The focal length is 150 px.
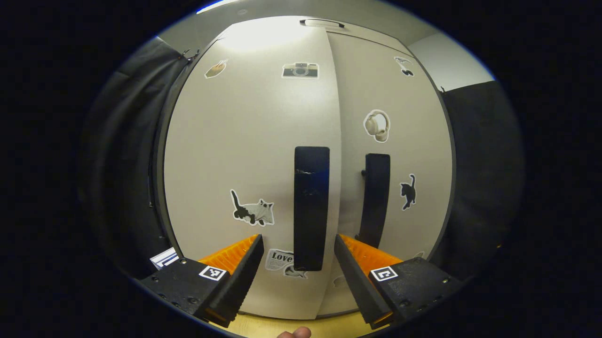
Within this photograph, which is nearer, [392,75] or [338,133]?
[338,133]

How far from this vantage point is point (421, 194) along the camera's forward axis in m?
0.173

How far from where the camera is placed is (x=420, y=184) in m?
0.173

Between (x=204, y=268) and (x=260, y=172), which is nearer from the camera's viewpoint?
(x=204, y=268)

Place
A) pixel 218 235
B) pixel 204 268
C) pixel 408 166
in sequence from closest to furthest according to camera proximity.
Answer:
pixel 204 268
pixel 218 235
pixel 408 166

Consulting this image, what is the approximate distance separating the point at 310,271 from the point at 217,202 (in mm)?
149

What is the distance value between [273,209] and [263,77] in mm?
184

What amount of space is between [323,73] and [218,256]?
0.819 ft

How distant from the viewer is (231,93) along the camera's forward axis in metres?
0.155

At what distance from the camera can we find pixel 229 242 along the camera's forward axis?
0.150 m

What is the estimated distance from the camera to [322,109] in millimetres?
155

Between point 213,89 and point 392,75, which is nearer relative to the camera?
point 213,89

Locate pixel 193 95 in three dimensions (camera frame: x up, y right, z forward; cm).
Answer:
(12.9, -16.2, 15.5)

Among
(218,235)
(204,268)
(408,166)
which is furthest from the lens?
(408,166)

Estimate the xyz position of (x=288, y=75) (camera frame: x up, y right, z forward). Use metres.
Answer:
(0.139, -0.015, 0.155)

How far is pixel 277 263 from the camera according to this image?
5.94 inches

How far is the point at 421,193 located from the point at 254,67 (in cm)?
32.2

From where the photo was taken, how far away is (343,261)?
0.107 metres

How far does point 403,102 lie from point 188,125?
32.6cm

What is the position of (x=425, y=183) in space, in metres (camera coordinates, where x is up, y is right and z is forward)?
(-0.023, 0.194, 0.173)

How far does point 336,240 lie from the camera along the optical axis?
0.141 m

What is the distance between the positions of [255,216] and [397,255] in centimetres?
23.0

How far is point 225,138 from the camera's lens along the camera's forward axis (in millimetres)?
153
